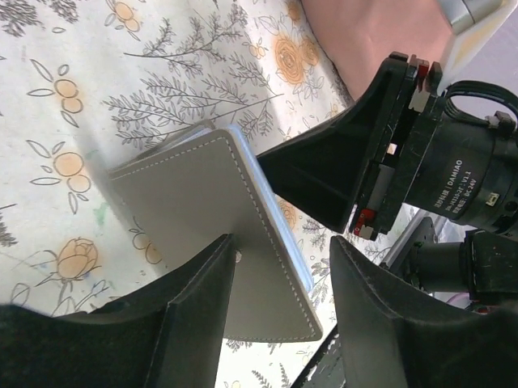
### How far in front of the end effector tip, along its axis, is the wallet? Answer in a sentence.
The axial distance from the jaws to the wallet is 1.7cm.

### What's the sideways correction so the jaws line up with the wallet? Answer in a sentence.
For the fingers to line up with the wallet, the hand should shift 3.9cm to the left.

